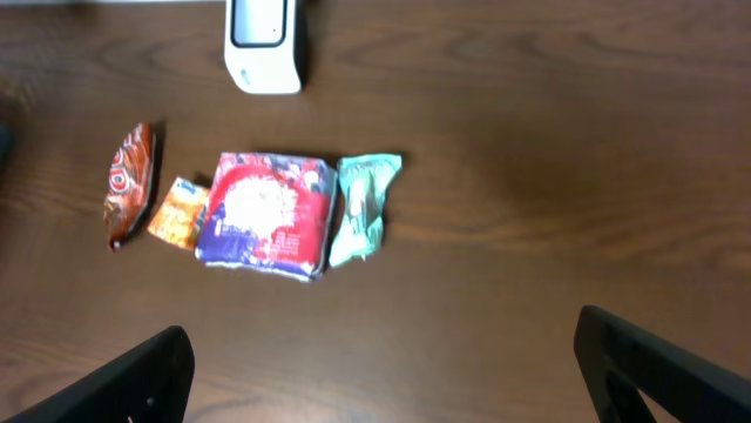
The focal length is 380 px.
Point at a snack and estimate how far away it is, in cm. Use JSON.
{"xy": [369, 170], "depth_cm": 40.6}
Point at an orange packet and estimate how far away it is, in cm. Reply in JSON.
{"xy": [176, 223], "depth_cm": 43.1}
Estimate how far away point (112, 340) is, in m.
0.432
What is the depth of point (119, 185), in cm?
46.1
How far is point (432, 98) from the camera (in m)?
0.471
